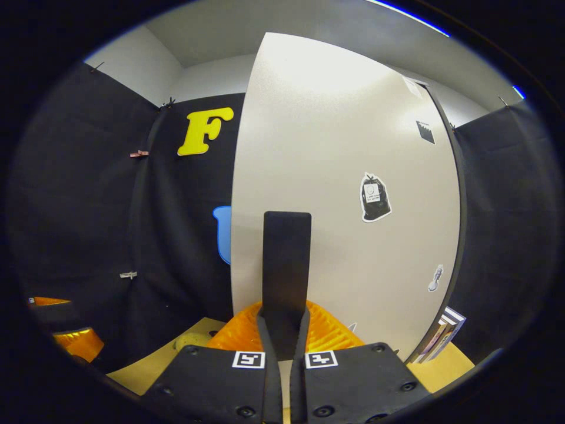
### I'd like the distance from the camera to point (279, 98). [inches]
That's 7.2 in.

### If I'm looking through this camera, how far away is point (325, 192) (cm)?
Depth: 18.2 cm.

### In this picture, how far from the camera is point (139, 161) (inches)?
The camera is 32.5 in from point (139, 161).

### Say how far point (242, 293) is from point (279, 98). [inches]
It comes to 9.5 in.

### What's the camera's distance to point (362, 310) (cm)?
It's about 18.3 cm away.

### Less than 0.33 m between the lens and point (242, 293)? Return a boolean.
true

